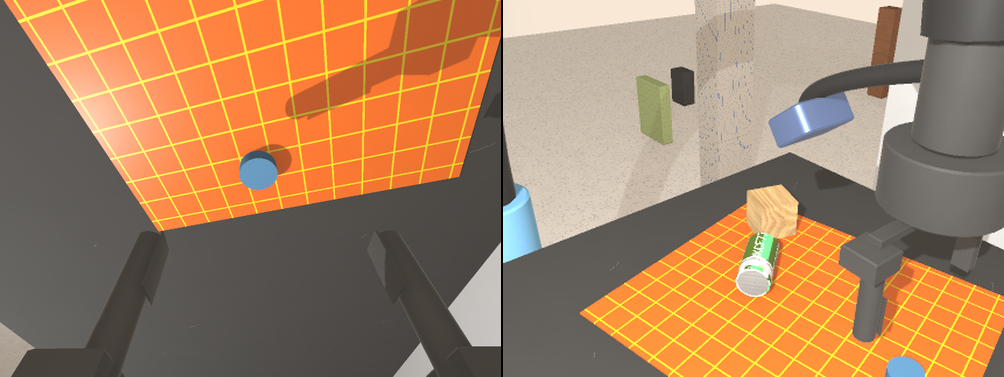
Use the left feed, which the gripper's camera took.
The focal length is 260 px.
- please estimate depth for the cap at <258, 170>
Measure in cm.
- 19.0 cm
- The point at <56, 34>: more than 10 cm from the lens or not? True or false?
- True
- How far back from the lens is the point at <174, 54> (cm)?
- 15.4 cm
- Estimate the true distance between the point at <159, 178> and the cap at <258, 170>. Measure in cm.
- 8.2 cm
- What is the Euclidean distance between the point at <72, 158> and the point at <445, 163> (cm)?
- 29.1 cm
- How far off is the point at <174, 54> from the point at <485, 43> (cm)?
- 18.3 cm
